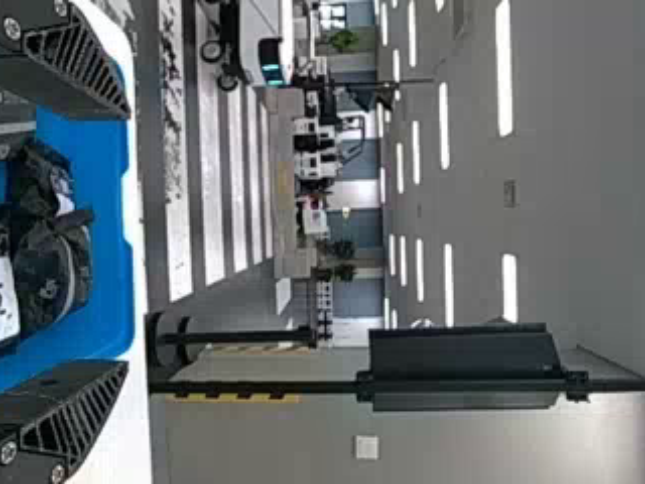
- How far from the camera would you say the point at <484, 452> is?
- about 243 cm
- Is it more than 100 cm from the camera to the point at <361, 418>? Write 1 for yes and 0 for no.
- 1
- Report the depth value at the point at <496, 414>.
- about 242 cm
- ok so the point at <244, 166> and the point at <321, 313>, which one is further away from the camera in this shot
- the point at <321, 313>
- How far off is the point at <625, 422> from whoever took this picture?
- about 240 cm
- What's the distance from my viewpoint to the point at <263, 458>?
- about 247 cm
